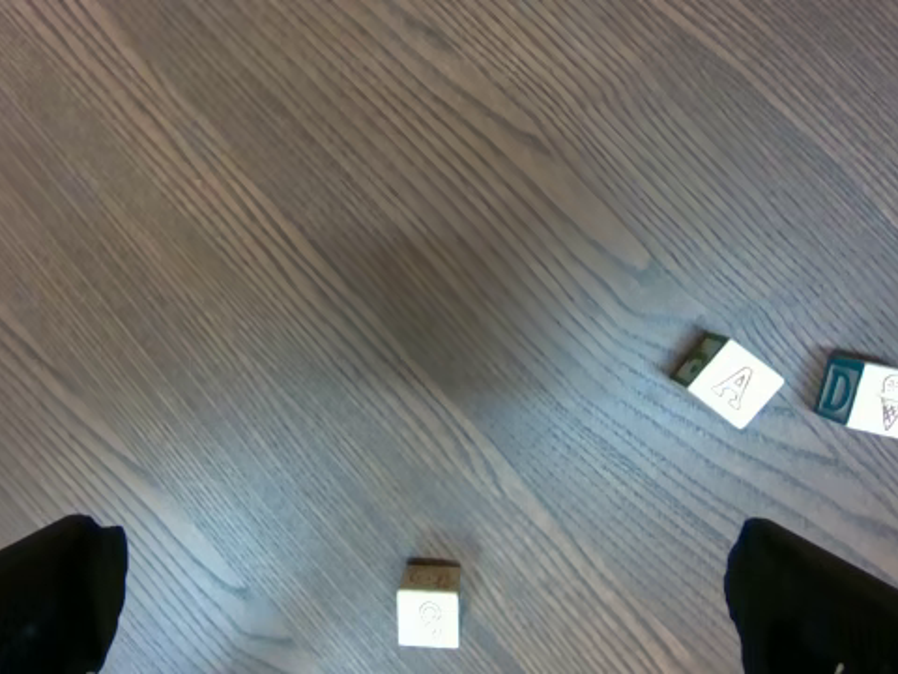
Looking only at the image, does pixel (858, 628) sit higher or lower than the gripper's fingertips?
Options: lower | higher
lower
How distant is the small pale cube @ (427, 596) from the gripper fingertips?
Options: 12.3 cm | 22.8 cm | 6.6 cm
22.8 cm
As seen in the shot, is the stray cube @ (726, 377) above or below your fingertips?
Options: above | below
above
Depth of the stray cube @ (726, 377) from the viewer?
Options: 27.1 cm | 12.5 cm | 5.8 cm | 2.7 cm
27.1 cm
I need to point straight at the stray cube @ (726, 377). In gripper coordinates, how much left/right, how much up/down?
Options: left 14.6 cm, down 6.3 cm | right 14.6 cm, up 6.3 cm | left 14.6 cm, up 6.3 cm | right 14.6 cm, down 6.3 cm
right 14.6 cm, down 6.3 cm
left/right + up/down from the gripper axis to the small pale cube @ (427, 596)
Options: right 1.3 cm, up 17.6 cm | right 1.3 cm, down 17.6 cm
right 1.3 cm, down 17.6 cm
